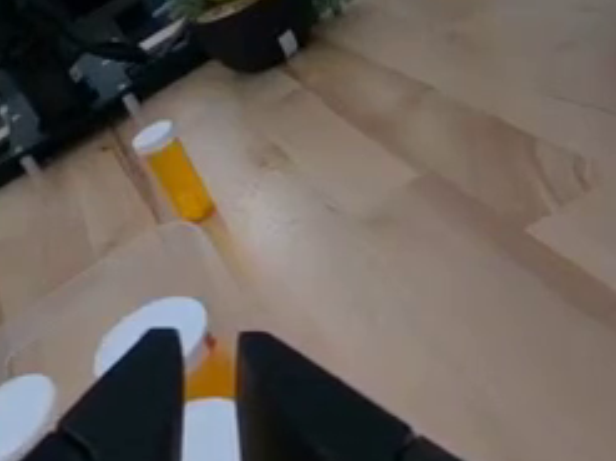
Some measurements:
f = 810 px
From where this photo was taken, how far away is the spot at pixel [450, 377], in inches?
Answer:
12.4 in.
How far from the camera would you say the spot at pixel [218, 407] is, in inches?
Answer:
9.4 in.
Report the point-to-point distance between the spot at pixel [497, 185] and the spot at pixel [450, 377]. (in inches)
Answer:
4.7 in.
